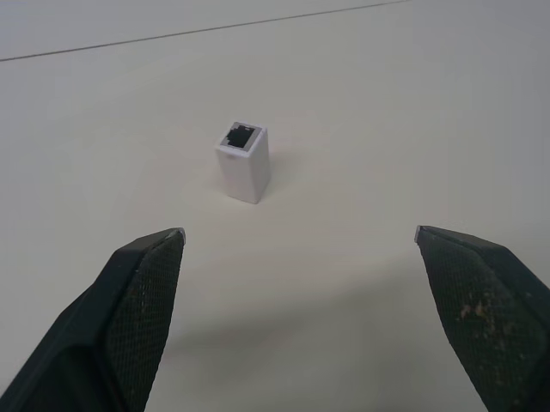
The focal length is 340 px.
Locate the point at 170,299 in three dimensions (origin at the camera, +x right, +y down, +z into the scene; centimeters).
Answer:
(-2.8, 2.5, 9.0)

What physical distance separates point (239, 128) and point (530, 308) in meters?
0.129

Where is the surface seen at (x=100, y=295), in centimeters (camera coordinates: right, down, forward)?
(-3.2, 1.7, 6.3)

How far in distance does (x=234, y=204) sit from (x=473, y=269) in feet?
0.400

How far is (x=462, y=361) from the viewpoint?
7.7cm

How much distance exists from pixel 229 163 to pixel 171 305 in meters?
0.082

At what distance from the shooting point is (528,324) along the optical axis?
59mm

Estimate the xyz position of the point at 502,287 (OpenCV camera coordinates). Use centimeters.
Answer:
(4.4, 1.5, 6.4)

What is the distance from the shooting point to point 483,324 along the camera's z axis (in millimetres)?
70

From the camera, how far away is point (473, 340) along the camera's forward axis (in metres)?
0.073

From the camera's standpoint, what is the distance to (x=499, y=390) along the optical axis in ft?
0.213

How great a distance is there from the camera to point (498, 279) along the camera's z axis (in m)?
0.066

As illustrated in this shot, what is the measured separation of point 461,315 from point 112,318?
0.074m

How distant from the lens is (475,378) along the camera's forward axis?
0.072 meters

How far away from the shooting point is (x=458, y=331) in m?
0.079

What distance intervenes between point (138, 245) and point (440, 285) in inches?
3.02

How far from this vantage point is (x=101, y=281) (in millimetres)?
66
